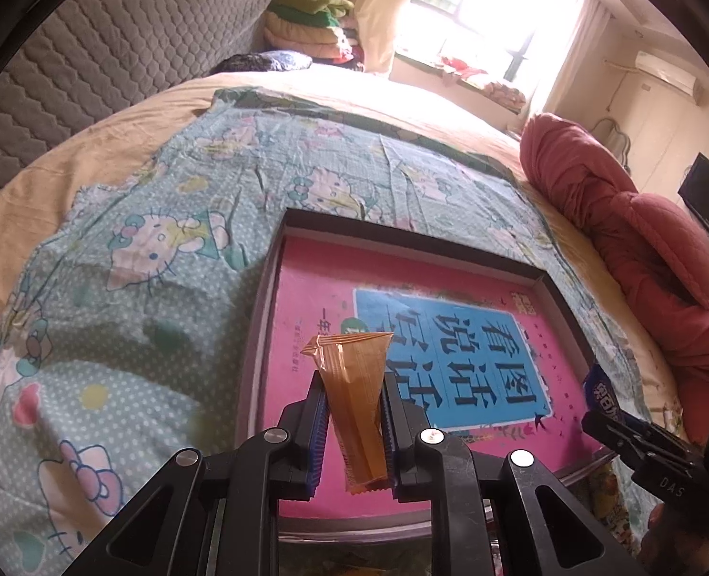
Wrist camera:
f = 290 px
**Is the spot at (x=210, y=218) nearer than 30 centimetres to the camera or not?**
yes

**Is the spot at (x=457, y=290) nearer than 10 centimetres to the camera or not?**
no

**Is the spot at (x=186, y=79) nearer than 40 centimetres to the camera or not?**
no

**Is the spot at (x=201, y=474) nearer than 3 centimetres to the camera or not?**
no

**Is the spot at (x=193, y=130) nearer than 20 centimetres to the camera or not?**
no

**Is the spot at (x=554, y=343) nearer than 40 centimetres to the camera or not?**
yes

